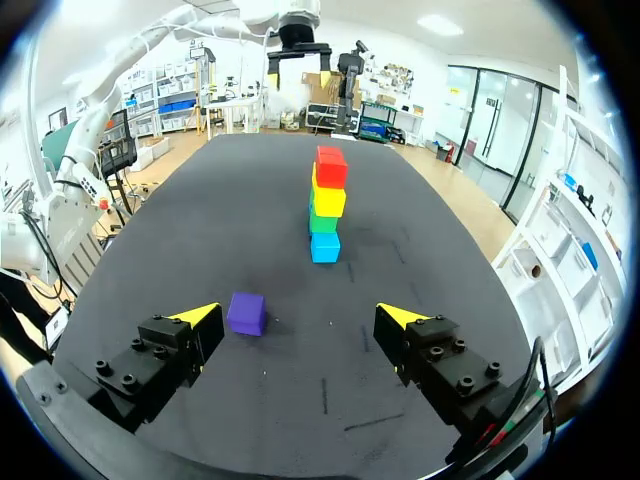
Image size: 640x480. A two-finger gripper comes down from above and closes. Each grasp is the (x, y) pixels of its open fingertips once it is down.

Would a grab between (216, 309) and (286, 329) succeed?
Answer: Yes

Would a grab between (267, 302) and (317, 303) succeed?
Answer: No

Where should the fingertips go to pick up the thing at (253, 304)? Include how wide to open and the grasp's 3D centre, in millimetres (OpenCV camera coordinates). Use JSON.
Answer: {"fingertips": [[225, 315], [276, 323]], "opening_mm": 53, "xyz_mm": [-55, 86, 192]}

